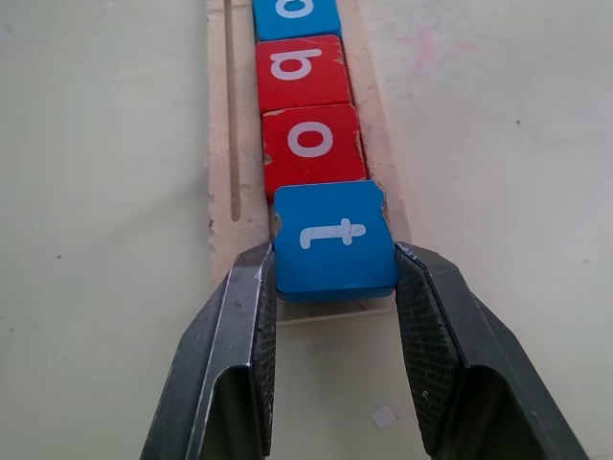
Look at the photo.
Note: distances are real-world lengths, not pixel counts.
Between point (471, 250) and point (446, 427), the distance is 2.5 in.
The camera is separated from point (261, 154) by 5.0 in.
The estimated depth of point (267, 277) from the camera is 3.1 in.
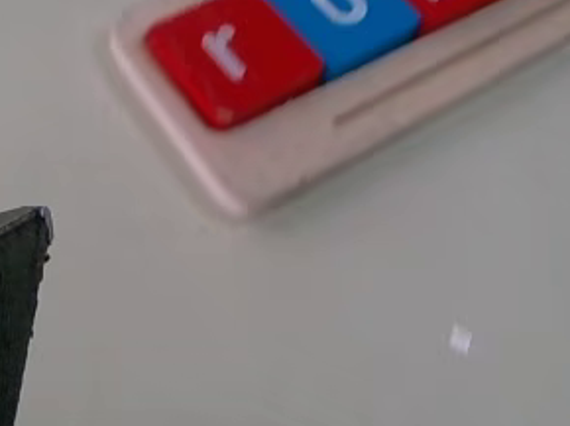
Between point (268, 59) and point (219, 69), the distance is 0.5 in.
The camera is separated from point (219, 69) by 6.7 in.
The estimated depth of point (376, 419) from the camera is 5.9 in.
